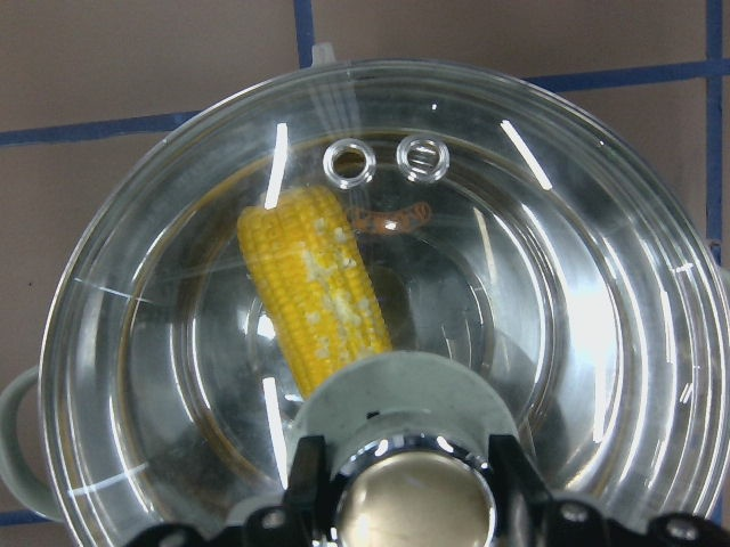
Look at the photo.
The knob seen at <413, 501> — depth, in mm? Measured from the camera, the knob seen at <413, 501> is 125 millimetres away.
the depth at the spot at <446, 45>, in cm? The spot at <446, 45> appears at a camera distance of 30.1 centimetres.
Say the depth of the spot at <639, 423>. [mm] Relative to the camera, the spot at <639, 423> sits at a depth of 210 millimetres.
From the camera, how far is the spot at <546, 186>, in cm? From where the picture was taken, the spot at <546, 186> is about 20.7 centimetres away.
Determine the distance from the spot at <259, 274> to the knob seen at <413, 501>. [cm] As the crow flies, the spot at <259, 274> to the knob seen at <413, 501> is 12.9 centimetres.
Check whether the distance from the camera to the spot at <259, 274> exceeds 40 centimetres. no
